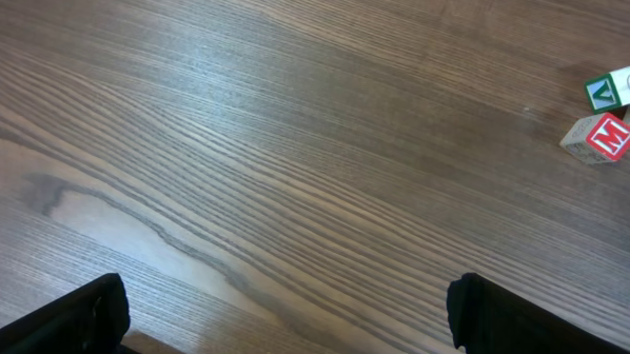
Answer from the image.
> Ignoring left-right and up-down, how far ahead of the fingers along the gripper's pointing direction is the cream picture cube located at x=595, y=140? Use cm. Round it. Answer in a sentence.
The along-axis distance from the fingertips to the cream picture cube located at x=595, y=140 works out to 19 cm.
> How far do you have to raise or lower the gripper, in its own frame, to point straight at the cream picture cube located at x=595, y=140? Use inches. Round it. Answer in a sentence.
The up/down move of the end effector in its own frame that lines it up with the cream picture cube located at x=595, y=140 is 1 in down.
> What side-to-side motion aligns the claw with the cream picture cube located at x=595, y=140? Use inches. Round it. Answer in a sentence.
The side-to-side move that centers the gripper on the cream picture cube located at x=595, y=140 is 10 in to the right.
